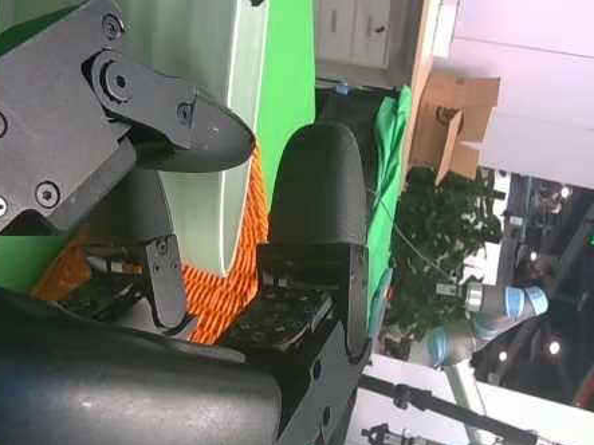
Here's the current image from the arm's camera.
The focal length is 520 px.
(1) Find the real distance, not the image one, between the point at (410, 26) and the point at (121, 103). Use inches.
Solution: Best guess: 87.1in.
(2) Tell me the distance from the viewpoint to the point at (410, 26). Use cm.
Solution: The depth is 213.4cm.
